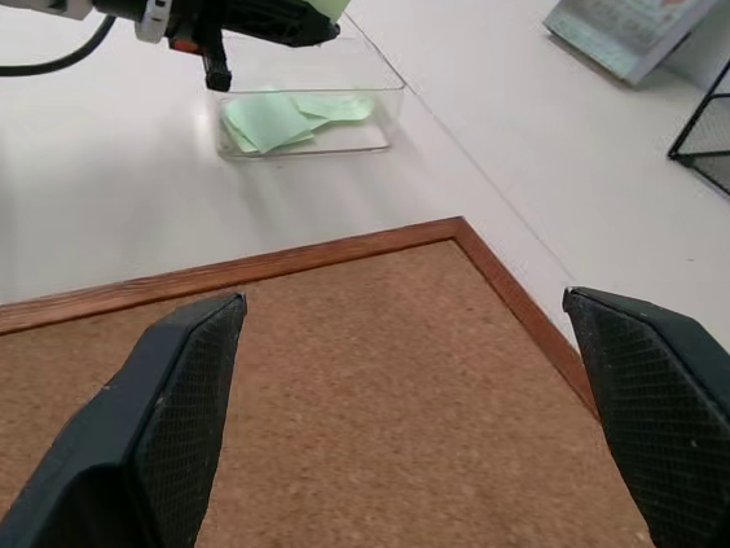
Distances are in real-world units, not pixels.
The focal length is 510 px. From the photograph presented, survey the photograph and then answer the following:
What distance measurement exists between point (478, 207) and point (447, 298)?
0.113 meters

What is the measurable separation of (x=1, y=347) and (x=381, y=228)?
222 millimetres

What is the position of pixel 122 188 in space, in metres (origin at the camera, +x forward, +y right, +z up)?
(0.327, -0.159, 0.056)

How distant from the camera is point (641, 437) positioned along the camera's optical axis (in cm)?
7.8

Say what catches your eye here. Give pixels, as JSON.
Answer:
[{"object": "clear box", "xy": [376, 80]}]

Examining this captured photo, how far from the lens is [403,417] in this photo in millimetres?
237

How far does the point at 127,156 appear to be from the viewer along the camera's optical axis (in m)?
0.352

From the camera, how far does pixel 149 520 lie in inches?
2.38

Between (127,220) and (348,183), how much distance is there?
0.154 m

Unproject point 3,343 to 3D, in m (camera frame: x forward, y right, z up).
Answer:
(0.229, -0.167, -0.032)

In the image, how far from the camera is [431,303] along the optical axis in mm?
290

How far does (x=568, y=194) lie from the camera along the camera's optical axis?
41.3 cm

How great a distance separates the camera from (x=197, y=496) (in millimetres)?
76

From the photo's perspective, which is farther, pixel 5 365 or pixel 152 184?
pixel 152 184

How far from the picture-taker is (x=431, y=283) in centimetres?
30.1

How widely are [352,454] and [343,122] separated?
0.298 m

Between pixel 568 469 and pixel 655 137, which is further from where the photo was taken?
pixel 655 137

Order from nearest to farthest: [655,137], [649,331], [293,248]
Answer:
1. [649,331]
2. [293,248]
3. [655,137]
